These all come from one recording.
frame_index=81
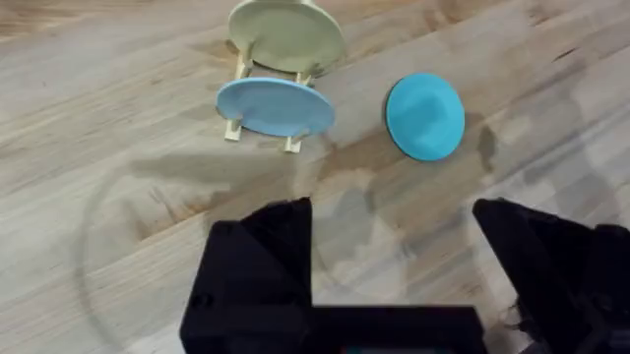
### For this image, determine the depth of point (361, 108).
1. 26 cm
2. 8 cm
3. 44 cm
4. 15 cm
3. 44 cm

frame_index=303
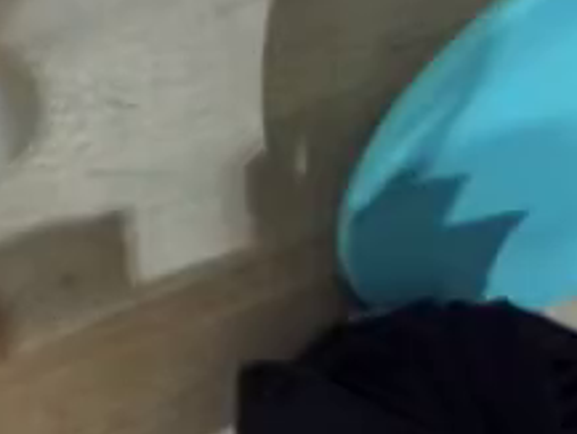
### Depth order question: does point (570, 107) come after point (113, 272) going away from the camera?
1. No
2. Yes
2. Yes

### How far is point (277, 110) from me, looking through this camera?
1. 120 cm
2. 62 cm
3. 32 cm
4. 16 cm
4. 16 cm

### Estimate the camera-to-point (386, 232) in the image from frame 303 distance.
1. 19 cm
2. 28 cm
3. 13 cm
1. 19 cm

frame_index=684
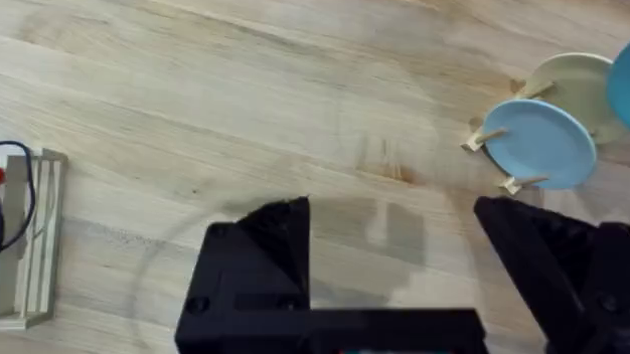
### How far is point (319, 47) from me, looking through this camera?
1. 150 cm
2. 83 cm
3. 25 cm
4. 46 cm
4. 46 cm

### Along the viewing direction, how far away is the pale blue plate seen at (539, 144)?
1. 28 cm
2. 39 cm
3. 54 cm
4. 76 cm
2. 39 cm

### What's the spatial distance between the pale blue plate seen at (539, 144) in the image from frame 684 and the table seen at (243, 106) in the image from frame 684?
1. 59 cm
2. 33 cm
2. 33 cm

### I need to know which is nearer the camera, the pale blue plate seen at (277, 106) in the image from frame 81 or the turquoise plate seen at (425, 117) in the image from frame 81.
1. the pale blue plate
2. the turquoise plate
1. the pale blue plate

